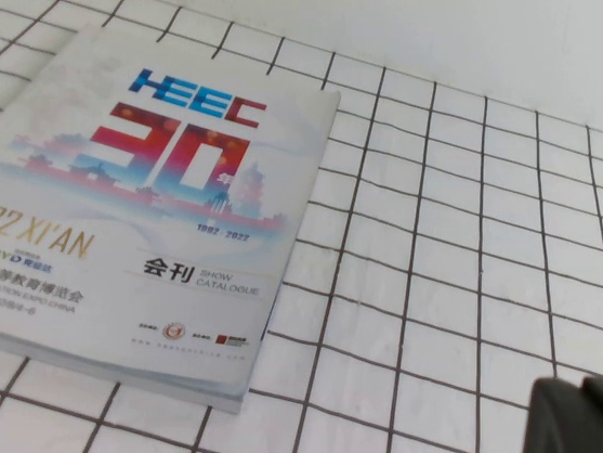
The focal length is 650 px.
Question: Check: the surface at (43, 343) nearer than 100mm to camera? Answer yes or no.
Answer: no

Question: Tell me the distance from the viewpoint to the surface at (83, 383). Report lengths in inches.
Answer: Estimated at 13.0in.

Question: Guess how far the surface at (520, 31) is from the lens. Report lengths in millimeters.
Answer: About 563mm from the camera.

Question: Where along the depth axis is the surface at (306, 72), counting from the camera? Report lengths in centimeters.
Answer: Depth: 58.3cm.

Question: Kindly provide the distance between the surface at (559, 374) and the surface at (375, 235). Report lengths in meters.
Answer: Roughly 0.146m.

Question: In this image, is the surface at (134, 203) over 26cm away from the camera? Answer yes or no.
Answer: yes

